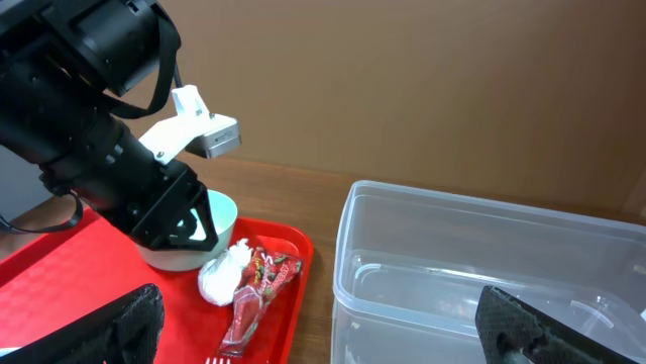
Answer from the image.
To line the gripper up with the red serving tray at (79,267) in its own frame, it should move 26.0 cm left and 15.8 cm down.
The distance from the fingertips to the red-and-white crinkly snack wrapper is 27.4 cm.
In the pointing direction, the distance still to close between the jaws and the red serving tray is 20.5 cm.
